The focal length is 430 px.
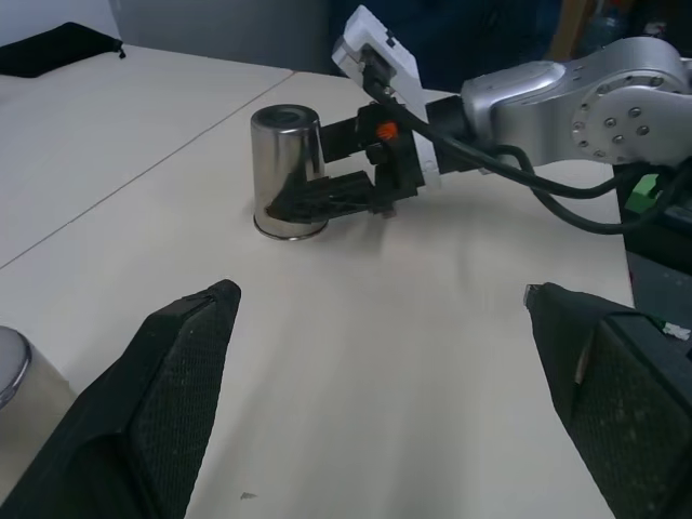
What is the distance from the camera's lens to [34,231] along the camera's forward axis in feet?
1.014

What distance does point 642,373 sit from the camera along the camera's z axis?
0.063m

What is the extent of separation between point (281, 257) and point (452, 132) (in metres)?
0.138

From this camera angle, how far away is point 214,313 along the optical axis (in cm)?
8.7

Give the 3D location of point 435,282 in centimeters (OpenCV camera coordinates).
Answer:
(5.8, 1.4, 27.8)

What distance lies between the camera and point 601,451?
0.073m

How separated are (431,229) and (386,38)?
13.8 centimetres

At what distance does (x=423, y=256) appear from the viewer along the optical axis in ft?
0.975

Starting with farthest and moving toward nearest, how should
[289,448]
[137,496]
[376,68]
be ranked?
[376,68] → [289,448] → [137,496]

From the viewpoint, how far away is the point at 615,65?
0.225m

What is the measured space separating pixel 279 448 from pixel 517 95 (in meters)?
0.229

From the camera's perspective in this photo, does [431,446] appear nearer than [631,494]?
No

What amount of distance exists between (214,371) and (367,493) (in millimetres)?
123

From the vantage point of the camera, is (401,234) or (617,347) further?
(401,234)

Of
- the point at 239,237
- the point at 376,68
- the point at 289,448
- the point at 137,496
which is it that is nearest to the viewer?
the point at 137,496

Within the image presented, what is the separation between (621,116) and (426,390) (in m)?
0.183

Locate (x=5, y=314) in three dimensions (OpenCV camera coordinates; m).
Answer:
(-0.203, 0.032, 0.251)

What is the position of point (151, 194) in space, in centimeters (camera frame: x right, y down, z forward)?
(-16.1, -5.6, 35.2)

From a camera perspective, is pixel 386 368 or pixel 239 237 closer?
pixel 386 368

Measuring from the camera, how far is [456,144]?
234 millimetres

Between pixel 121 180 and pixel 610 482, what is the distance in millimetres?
396

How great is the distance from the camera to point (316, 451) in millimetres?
192

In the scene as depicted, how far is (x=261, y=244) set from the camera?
12.05 inches
